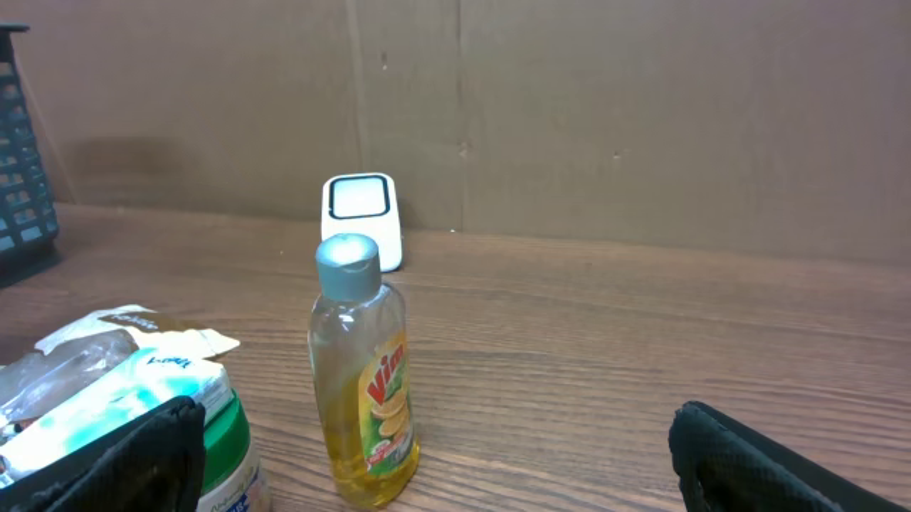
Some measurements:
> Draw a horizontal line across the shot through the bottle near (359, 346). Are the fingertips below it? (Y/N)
Y
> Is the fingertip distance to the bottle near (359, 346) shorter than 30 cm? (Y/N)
Y
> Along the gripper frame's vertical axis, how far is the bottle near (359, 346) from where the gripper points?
7.0 cm down
